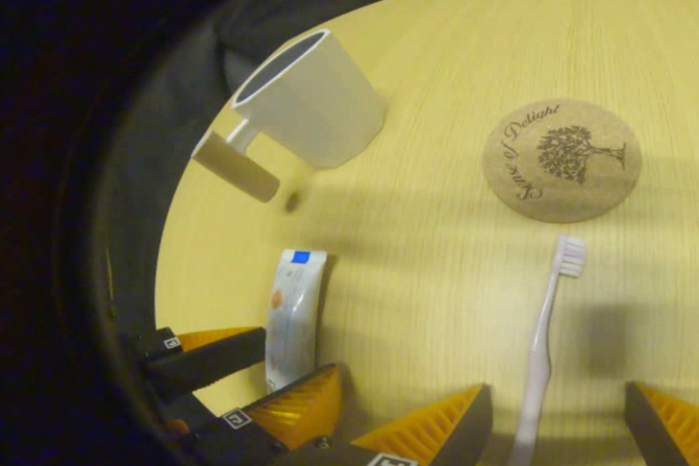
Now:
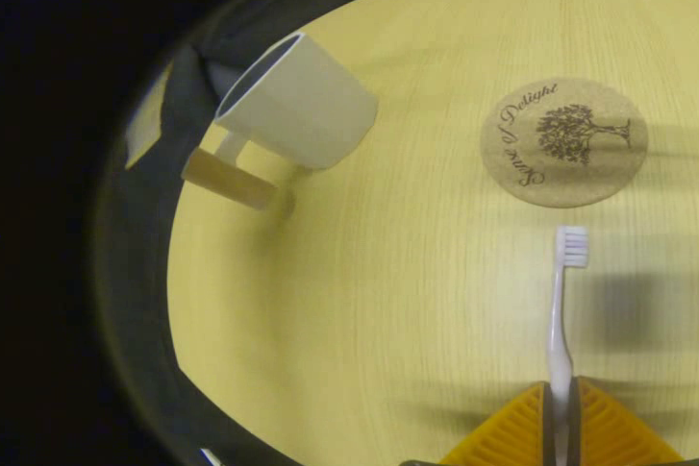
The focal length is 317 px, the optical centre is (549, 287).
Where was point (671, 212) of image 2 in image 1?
[659, 233]
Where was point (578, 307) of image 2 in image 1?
[565, 318]
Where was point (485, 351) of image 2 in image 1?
[471, 356]
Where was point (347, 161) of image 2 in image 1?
[352, 163]
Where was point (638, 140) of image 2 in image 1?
[632, 163]
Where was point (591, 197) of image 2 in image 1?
[585, 214]
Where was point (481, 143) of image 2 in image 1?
[484, 157]
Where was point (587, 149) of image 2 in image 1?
[584, 169]
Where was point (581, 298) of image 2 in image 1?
[568, 309]
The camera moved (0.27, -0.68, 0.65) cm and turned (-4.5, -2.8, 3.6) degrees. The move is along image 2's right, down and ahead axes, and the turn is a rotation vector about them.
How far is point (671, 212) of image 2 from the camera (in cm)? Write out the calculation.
In image 1: (659, 233)
Lens distortion: too large to triangulate
Estimated depth ≈ 16.1 cm
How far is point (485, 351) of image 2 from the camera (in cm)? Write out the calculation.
In image 1: (471, 356)
Lens distortion: too large to triangulate
Estimated depth ≈ 16.4 cm
